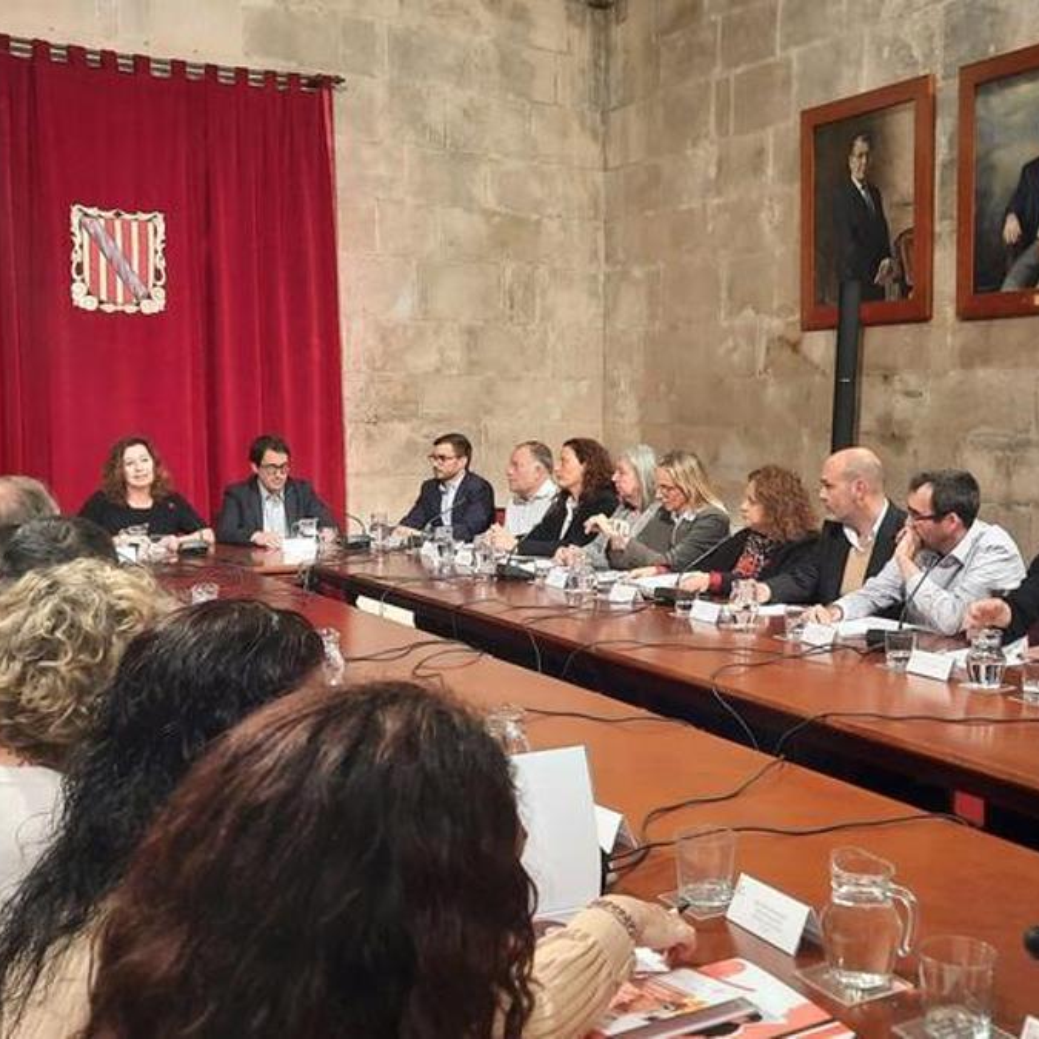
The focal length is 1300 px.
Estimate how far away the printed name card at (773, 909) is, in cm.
157.8
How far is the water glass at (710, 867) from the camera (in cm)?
167.8
